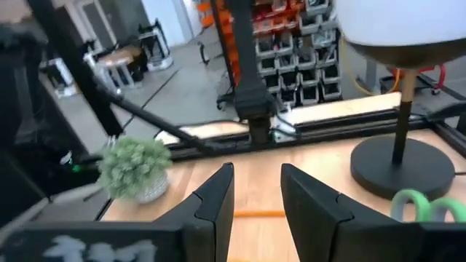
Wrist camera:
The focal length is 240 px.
### Q: in the tool frame, how should the end effector translate to align with the green-handled scissors @ (431, 210) (centimeters)? Roughly is fine.
15cm right and 7cm down to line up with the green-handled scissors @ (431, 210).

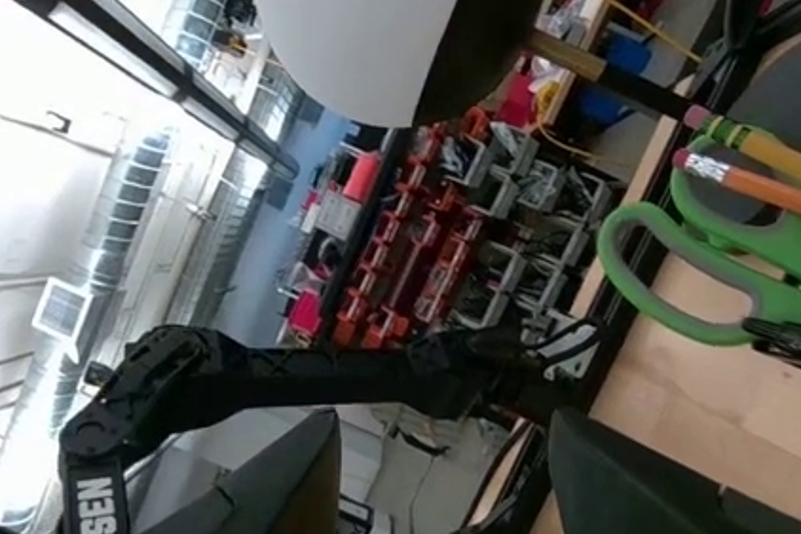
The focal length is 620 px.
### Q: in the tool frame, how should the end effector translate to align with the orange pencil @ (743, 181) (centimeters)? Roughly is fine.
11cm right and 3cm up to line up with the orange pencil @ (743, 181).

